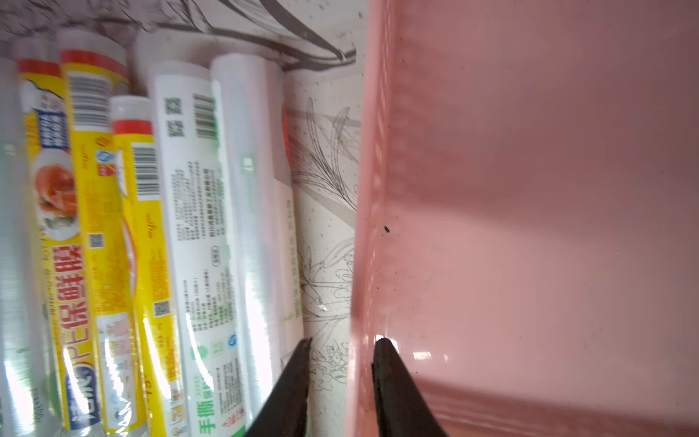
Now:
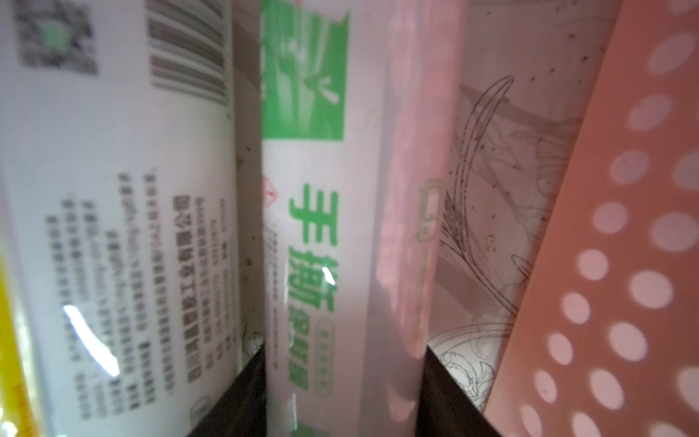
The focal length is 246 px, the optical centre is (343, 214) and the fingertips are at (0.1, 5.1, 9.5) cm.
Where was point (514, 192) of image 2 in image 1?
[359, 159]
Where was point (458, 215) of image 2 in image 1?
[337, 176]
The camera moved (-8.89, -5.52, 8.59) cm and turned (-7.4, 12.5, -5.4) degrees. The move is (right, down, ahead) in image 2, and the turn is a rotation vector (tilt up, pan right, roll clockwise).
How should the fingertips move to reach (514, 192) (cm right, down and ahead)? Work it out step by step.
In image 1: (359, 159)
Lens distortion: small
Corrected for the turn = (359, 159) rotated by (7.4, -12.5, 5.4) degrees = (312, 123)
Disparity in x = 312 - 514 = -202 px
Pixels from centre = 312 - 343 = -31 px
Depth = (focal length * move right - pixels from centre * move ahead) / disparity = (246 * (-8.89) - (-31) * 8.59) / (-202) = (-2186.94 - (-266.29)) / (-202) = -1920.65 / (-202) = 9.5 cm
Right of the camera = (x - centre x) * depth / focal length = (514 - 343) * 9.5 / 246 = 6.6 cm
Down from the camera = (y - centre y) * depth / focal length = (192 - 214) * 9.5 / 246 = -0.8 cm
From the fingertips = (right, down, depth) - fingertips = (6.6, -0.8, 9.5) - (0.1, 5.1, 9.5) = (6.5, -5.9, 0.0) cm
Between the fingers? no
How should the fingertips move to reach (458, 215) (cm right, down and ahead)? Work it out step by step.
In image 1: (337, 176)
Lens distortion: small
Corrected for the turn = (337, 176) rotated by (7.4, -12.5, 5.4) degrees = (287, 138)
Disparity in x = 287 - 458 = -171 px
Pixels from centre = 287 - 343 = -56 px
Depth = (focal length * move right - pixels from centre * move ahead) / disparity = (246 * (-8.89) - (-56) * 8.59) / (-171) = (-2186.94 - (-481.04)) / (-171) = -1705.9 / (-171) = 10.0 cm
Right of the camera = (x - centre x) * depth / focal length = (458 - 343) * 10.0 / 246 = 4.7 cm
Down from the camera = (y - centre y) * depth / focal length = (215 - 214) * 10.0 / 246 = 0.0 cm
From the fingertips = (right, down, depth) - fingertips = (4.7, 0.0, 10.0) - (0.1, 5.1, 9.5) = (4.6, -5.1, 0.5) cm
Between the fingers? no
